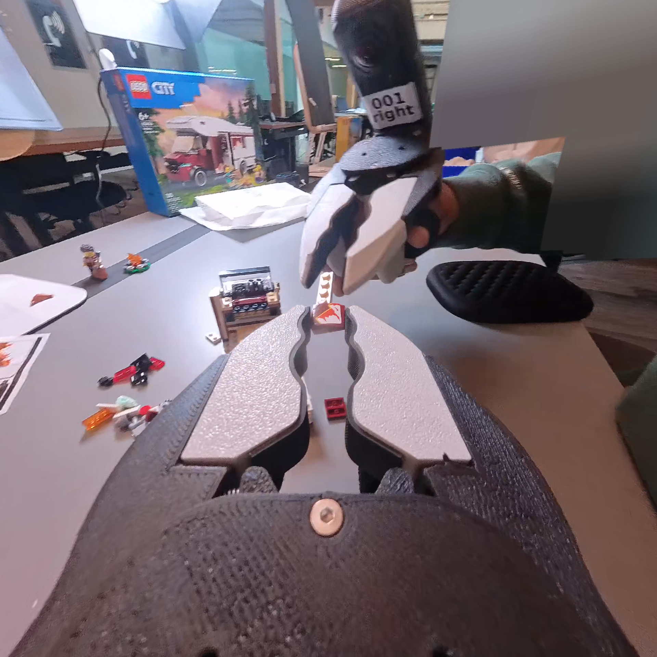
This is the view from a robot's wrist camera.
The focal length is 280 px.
1. Please identify which of the spot at x=208, y=472 and the spot at x=424, y=230 is nearest the camera.
1: the spot at x=208, y=472 2: the spot at x=424, y=230
1
2. What's the camera's distance to the spot at x=235, y=225?
1: 78.9 centimeters 2: 47.5 centimeters
2
3. the depth at the spot at x=401, y=160?
1: 11.3 centimeters 2: 19.3 centimeters
2
4. How far is the spot at x=235, y=225 to the spot at x=606, y=273?
1: 508.7 centimeters 2: 282.1 centimeters
2
5. please estimate depth for the spot at x=26, y=131
1: 44.0 centimeters 2: 69.8 centimeters 3: 110.9 centimeters 4: 27.7 centimeters
4
6. How far away from the viewer does the spot at x=606, y=273 sit?
1: 110.3 centimeters 2: 211.0 centimeters
2
